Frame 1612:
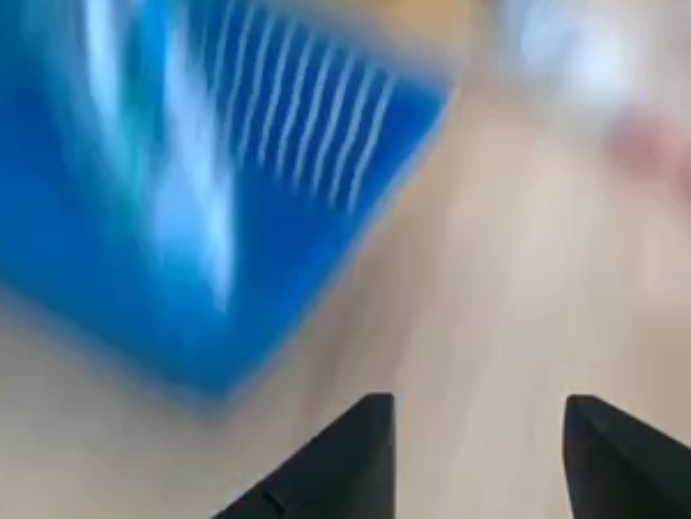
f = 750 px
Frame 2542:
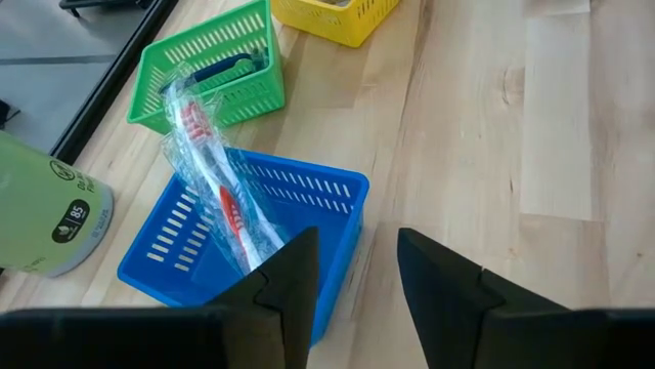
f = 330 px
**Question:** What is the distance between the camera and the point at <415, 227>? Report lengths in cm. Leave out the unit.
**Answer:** 23.7

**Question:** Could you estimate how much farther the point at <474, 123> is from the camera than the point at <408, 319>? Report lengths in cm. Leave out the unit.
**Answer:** 4.9

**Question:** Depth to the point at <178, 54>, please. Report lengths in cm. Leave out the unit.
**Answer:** 36.7

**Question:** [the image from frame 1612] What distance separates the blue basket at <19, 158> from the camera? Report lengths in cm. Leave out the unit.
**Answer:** 25.1

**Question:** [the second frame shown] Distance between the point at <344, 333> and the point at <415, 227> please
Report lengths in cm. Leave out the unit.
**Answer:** 8.7

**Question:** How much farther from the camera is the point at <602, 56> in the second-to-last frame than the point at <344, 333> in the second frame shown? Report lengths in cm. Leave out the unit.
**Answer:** 15.9

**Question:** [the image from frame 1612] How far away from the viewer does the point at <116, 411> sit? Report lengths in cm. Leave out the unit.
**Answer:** 20.3

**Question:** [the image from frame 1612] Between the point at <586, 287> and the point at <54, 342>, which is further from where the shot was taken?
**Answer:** point at <586, 287>

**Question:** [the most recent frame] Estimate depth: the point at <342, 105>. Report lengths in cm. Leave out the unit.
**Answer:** 31.1

